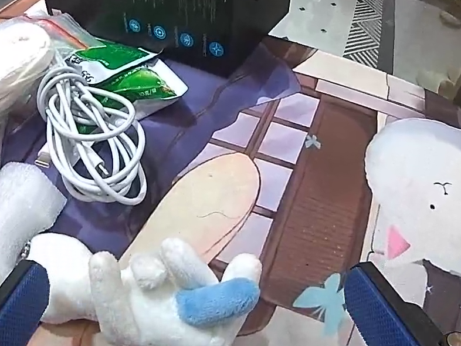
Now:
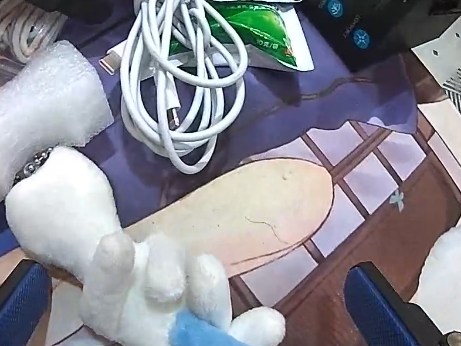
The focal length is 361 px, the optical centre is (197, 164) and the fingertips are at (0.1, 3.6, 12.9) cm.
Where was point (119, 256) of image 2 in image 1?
[105, 264]
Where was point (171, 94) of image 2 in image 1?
[92, 156]
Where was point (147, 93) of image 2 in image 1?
[80, 168]
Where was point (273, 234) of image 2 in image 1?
[224, 217]
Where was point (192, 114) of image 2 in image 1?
[116, 163]
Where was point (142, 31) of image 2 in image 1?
[54, 127]
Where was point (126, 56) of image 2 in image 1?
[51, 149]
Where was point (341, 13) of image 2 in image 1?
[192, 41]
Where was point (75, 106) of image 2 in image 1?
[34, 197]
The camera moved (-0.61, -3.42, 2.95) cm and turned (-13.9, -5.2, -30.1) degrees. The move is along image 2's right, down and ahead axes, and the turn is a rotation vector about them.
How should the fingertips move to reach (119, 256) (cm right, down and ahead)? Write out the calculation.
Match in image 1: (105, 264)
Lens distortion: small
With the camera's turn undone = (105, 264) rotated by (13.9, 5.2, 30.1) degrees = (126, 128)
Disparity in y = 128 - 256 = -128 px
Pixels from centre = 128 - 164 = -36 px
Depth = (focal length · move down - pixels from centre · move ahead) / disparity = (361 · (-3.42) - (-36) · 2.95) / (-128) = (-1234.62 - (-106.2)) / (-128) = -1128.42 / (-128) = 8.8 cm
Right of the camera = (x - centre x) · depth / focal length = (119 - 197) · 8.8 / 361 = -1.9 cm
Down from the camera = (y - centre y) · depth / focal length = (256 - 164) · 8.8 / 361 = 2.2 cm
Offset = (right, down, depth) - fingertips = (-1.9, 2.2, 8.8) - (0.1, 3.6, 12.9) = (-2.0, -1.4, -4.1) cm
Between the fingers? no
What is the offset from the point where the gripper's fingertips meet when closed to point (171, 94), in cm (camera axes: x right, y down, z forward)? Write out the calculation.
Match in image 1: (92, 156)
Lens distortion: small
With the camera's turn undone = (92, 156) rotated by (13.9, 5.2, 30.1) degrees = (163, 25)
Disparity in y = 25 - 94 = -69 px
Pixels from centre = 25 - 164 = -139 px
Depth = (focal length · move down - pixels from centre · move ahead) / disparity = (361 · (-3.42) - (-139) · 2.95) / (-69) = (-1234.62 - (-410.05)) / (-69) = -824.57 / (-69) = 12.0 cm
Right of the camera = (x - centre x) · depth / focal length = (171 - 197) · 12.0 / 361 = -0.9 cm
Down from the camera = (y - centre y) · depth / focal length = (94 - 164) · 12.0 / 361 = -2.3 cm
Offset = (right, down, depth) - fingertips = (-0.9, -2.3, 12.0) - (0.1, 3.6, 12.9) = (-1.0, -5.9, -0.9) cm
Between the fingers? no
